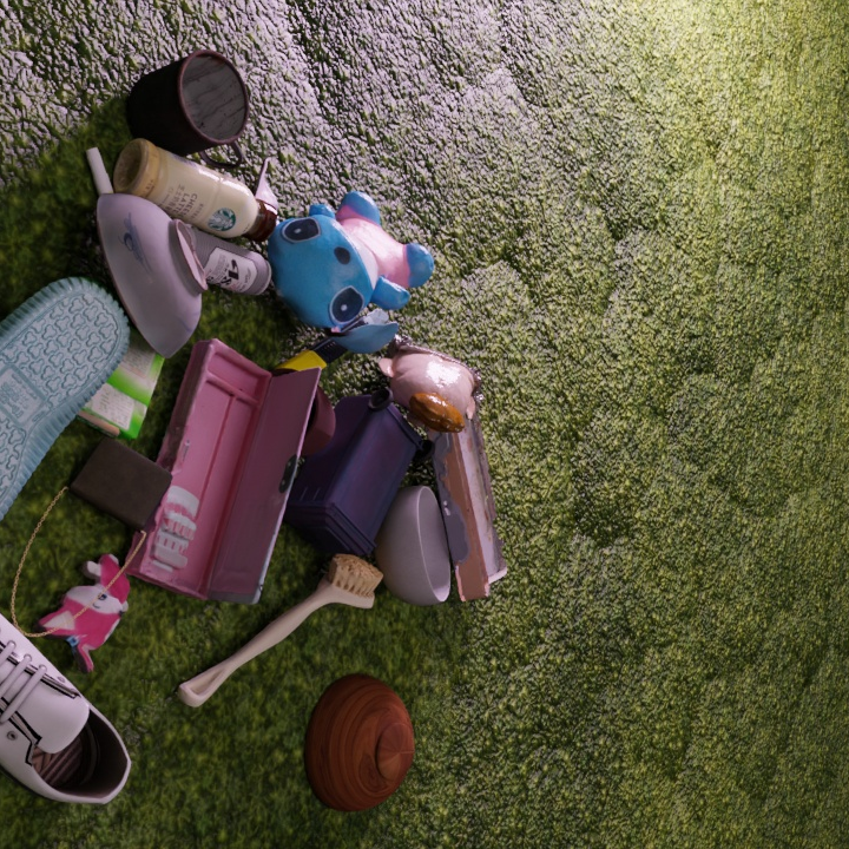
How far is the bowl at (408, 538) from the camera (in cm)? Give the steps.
Endpoints: (405, 487), (427, 606)
Physical span ~ 13.5 cm
Span in pixels = sqrt((427 - 405)**2 + (606 - 487)**2) = 121 px
Focal length ~ 1080 px
Depth = focal length * physical span / span in pixels = 1080 * 13.5 / 121 = 120.5 cm
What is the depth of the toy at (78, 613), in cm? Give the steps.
Endpoints: (112, 554), (50, 635)
Physical span ~ 8.8 cm
Span in pixels = sqrt((112 - 50)**2 + (635 - 554)**2) = 102 px
Depth = focal length * physical span / span in pixels = 1080 * 8.8 / 102 = 93.2 cm
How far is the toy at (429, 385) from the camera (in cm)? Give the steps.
Endpoints: (379, 366), (477, 403)
Physical span ~ 11.8 cm
Span in pixels = sqrt((477 - 379)**2 + (403 - 366)**2) = 105 px
Depth = focal length * physical span / span in pixels = 1080 * 11.8 / 105 = 121.4 cm
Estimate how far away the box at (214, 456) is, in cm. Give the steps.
Endpoints: (257, 364), (189, 596)
Physical span ~ 22.0 cm
Span in pixels = sqrt((257 - 189)**2 + (596 - 364)**2) = 242 px
Depth = focal length * physical span / span in pixels = 1080 * 22.0 / 242 = 98.2 cm
